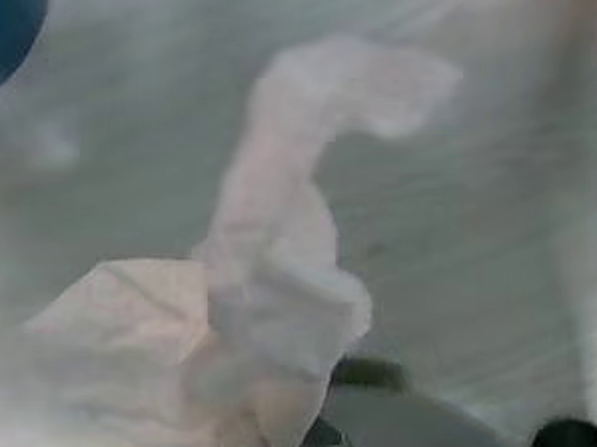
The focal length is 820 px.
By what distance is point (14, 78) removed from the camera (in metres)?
0.591

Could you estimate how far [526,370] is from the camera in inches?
23.66

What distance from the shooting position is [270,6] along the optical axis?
607 millimetres

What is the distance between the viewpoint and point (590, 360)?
0.609 m

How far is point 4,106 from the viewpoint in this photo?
588 mm

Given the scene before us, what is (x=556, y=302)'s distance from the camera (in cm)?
60.9

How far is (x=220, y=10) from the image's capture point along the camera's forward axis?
1.987 feet
